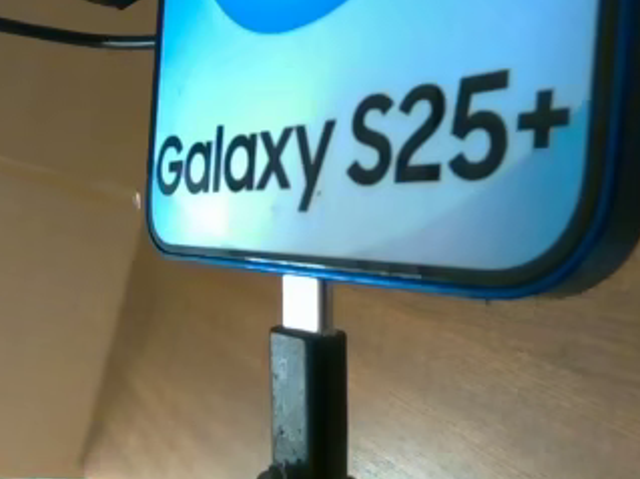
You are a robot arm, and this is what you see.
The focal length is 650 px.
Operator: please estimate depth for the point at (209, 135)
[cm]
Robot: Approximately 8.9 cm.
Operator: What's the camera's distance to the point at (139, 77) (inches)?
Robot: Roughly 32.7 in.
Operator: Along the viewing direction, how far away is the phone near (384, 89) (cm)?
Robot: 6.7 cm from the camera.
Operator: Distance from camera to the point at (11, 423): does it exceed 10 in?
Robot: Yes.
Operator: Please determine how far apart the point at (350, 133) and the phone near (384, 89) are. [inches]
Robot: Estimated: 0.2 in.
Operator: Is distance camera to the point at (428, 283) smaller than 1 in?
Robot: No.
